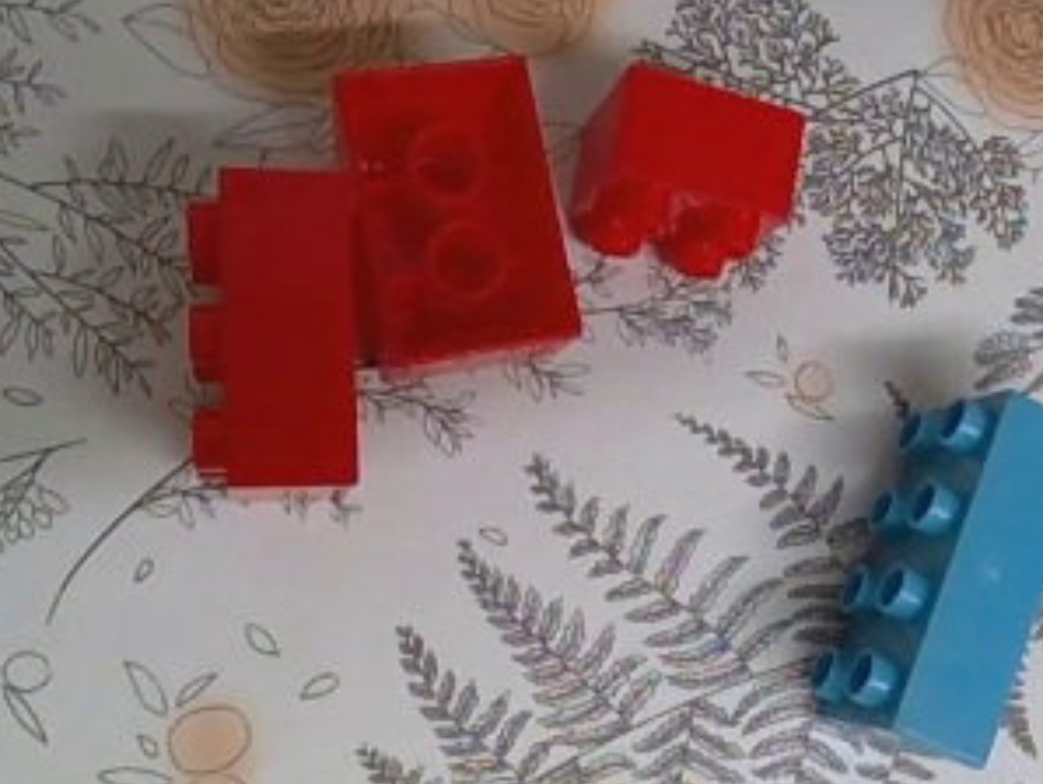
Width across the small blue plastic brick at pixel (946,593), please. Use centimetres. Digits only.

3.1

